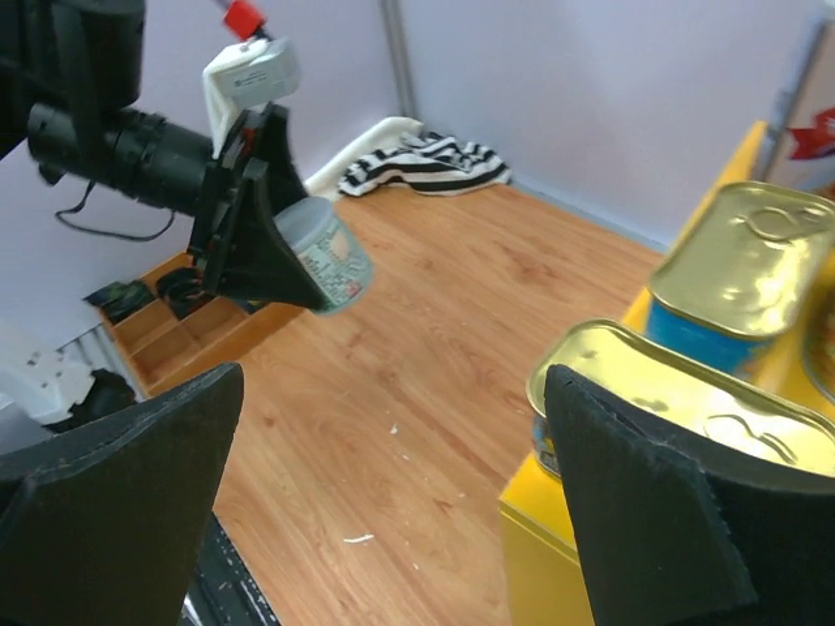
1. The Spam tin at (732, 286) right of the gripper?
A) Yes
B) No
A)
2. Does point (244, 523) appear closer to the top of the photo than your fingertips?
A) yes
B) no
B)
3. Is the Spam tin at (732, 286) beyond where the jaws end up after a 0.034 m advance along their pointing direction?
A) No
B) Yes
B)
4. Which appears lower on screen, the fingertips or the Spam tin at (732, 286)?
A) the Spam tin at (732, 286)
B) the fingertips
B)
